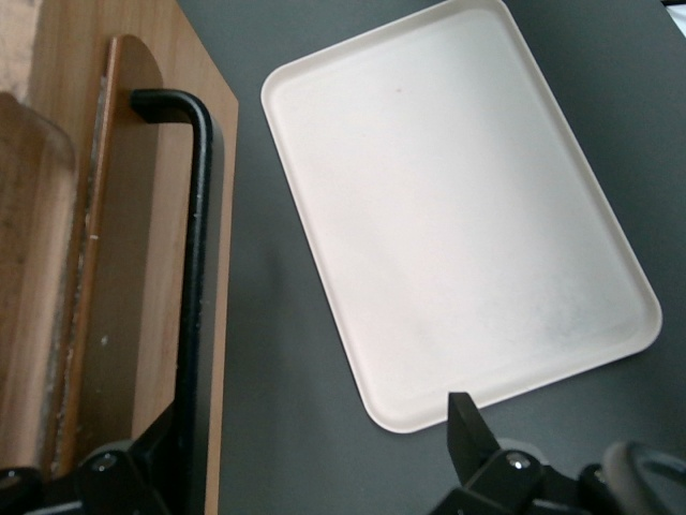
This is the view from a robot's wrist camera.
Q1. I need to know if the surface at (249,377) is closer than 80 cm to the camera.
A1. Yes.

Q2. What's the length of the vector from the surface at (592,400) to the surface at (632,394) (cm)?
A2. 3.5 cm.

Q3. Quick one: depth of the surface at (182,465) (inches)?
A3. 4.6 in.

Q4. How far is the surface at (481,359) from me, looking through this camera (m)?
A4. 0.372 m.

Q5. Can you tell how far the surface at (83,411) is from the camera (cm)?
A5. 11.9 cm.

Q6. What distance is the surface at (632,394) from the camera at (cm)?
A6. 35.4 cm.

